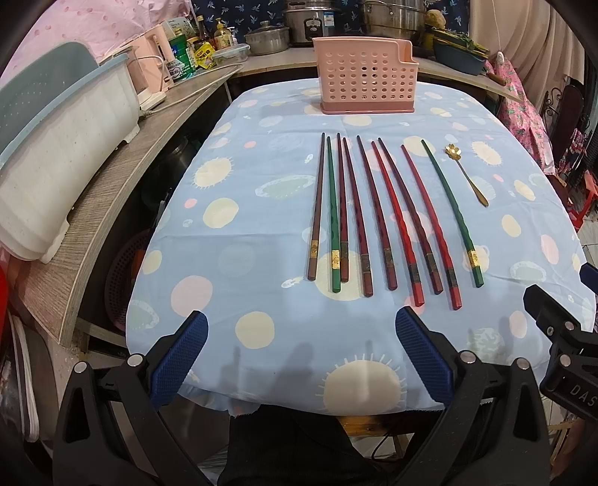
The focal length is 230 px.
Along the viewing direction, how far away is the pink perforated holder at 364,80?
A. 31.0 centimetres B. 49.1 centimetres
A
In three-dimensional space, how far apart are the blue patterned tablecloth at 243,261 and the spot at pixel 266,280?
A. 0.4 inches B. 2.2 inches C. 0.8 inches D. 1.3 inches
D
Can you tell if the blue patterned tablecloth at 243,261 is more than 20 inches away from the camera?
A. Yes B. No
B
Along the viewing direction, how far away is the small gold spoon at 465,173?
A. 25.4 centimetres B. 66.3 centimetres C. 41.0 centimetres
A
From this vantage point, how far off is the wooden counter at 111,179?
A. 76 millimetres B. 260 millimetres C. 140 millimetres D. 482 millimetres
B
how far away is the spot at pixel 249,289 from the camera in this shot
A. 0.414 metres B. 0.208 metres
B
